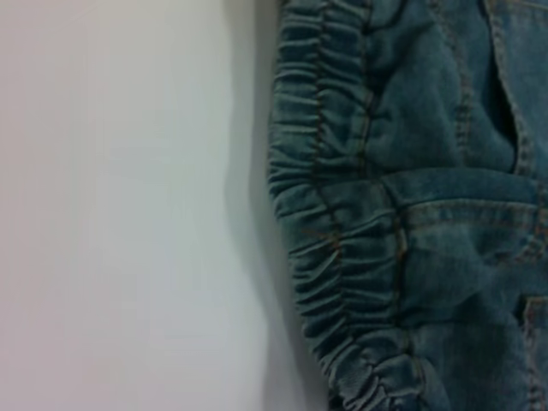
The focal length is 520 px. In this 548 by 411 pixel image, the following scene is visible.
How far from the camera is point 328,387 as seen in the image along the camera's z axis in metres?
0.20

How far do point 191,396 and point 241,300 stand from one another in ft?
0.12

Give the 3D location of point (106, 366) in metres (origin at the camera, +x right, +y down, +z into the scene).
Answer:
(-0.050, 0.049, 0.164)

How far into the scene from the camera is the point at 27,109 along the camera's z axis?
0.539ft

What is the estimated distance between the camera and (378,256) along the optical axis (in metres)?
0.21

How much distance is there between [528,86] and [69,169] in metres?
0.24

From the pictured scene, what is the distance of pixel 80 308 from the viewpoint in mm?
163

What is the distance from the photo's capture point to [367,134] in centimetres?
22.0

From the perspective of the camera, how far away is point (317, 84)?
213 millimetres

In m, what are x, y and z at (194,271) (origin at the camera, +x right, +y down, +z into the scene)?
(-0.026, 0.022, 0.183)

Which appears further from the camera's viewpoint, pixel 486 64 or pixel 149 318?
pixel 486 64

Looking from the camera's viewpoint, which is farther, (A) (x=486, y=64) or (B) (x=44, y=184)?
(A) (x=486, y=64)

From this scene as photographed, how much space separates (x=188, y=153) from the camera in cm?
18.8

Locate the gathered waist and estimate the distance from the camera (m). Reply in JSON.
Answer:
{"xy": [342, 258], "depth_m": 0.204}

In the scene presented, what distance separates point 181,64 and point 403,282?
12.2 cm

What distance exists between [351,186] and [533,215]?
9.1cm

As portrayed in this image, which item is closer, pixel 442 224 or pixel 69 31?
pixel 69 31

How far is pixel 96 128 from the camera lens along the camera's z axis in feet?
0.57
